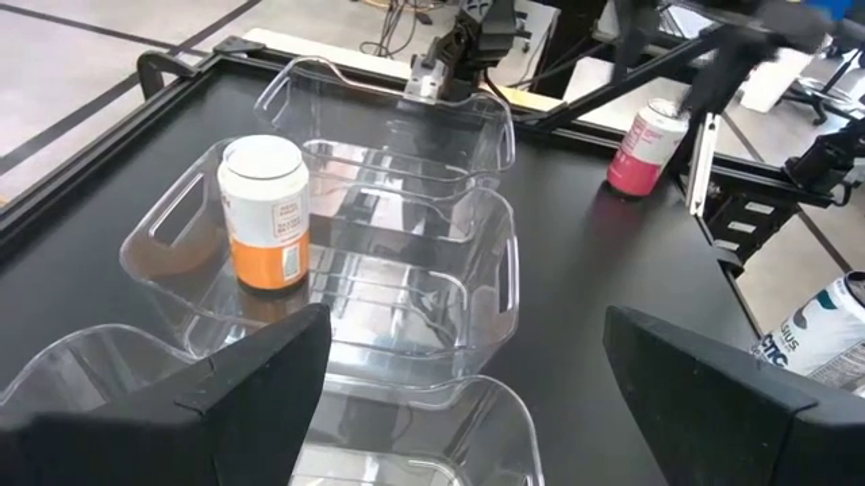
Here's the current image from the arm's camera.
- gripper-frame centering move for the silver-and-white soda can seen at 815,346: right: 26.9 centimeters, down: 12.2 centimeters
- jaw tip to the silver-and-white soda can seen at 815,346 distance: 34.6 centimeters
